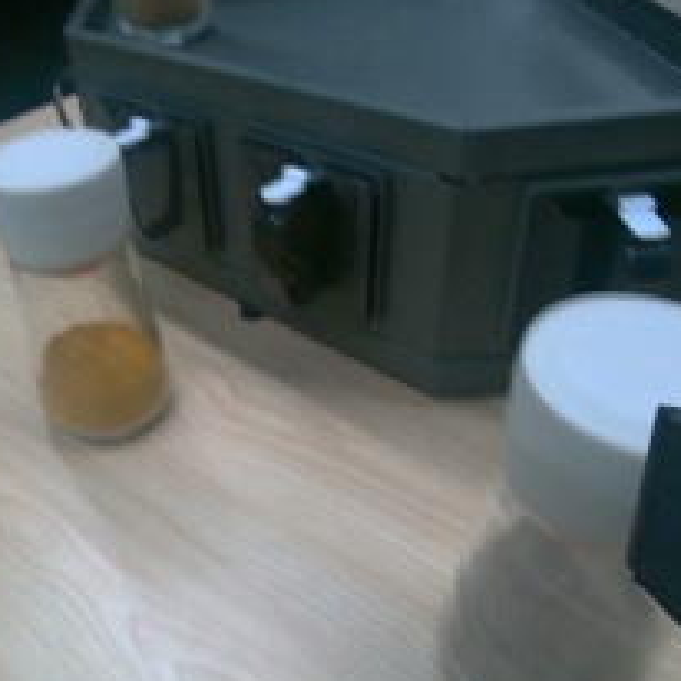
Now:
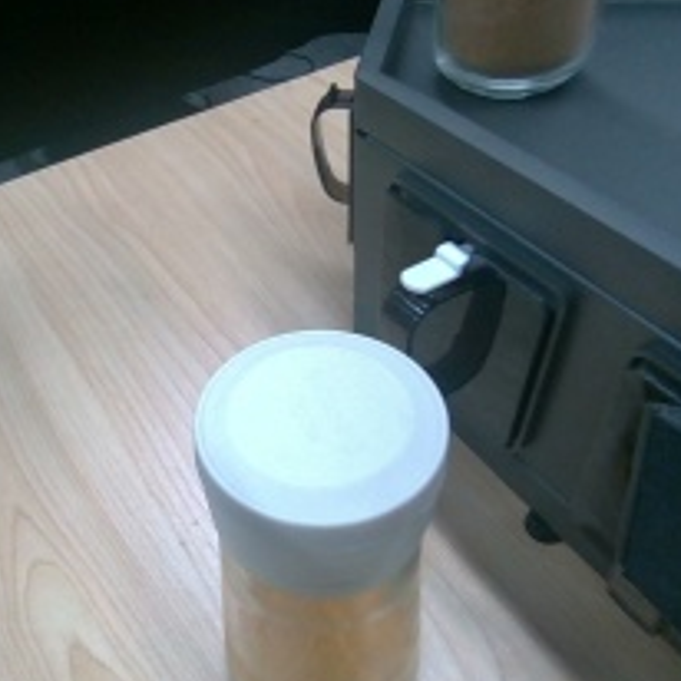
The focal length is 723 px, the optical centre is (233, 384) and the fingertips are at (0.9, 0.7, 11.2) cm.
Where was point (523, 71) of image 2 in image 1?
[173, 21]
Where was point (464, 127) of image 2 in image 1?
[133, 45]
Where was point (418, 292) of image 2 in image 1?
[122, 147]
